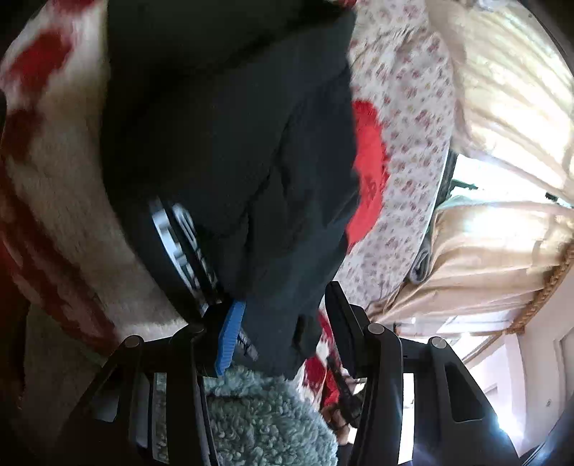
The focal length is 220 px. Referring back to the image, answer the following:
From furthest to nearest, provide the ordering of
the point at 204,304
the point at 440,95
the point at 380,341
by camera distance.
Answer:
the point at 440,95, the point at 204,304, the point at 380,341

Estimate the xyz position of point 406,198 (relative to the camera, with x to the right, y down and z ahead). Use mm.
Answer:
(441, -130, 705)

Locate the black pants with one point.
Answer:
(230, 143)

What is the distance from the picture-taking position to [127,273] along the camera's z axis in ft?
0.241

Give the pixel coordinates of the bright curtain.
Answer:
(502, 125)

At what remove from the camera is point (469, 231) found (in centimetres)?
89.1

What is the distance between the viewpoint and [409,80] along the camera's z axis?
462 millimetres

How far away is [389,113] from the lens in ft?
1.761

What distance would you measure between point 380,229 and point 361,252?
5.36 inches

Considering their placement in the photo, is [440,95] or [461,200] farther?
[461,200]

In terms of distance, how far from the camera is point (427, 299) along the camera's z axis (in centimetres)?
113.6

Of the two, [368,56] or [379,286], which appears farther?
[379,286]

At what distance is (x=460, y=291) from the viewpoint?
1090 mm

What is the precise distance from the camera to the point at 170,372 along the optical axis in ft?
0.171

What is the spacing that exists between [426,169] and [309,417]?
79.3 cm

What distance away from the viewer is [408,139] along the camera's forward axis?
57.5 centimetres

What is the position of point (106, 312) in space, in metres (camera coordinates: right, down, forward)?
(-0.081, 0.035, 0.072)

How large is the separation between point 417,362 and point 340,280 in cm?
87.8

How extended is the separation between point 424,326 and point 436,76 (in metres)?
2.011
